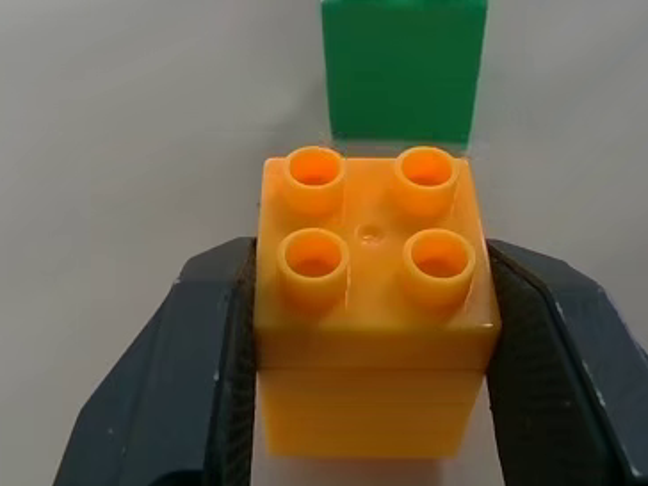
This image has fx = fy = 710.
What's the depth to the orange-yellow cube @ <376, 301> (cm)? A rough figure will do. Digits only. 9
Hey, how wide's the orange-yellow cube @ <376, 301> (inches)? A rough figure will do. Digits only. 1
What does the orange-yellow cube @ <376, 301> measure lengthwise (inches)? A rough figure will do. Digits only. 2
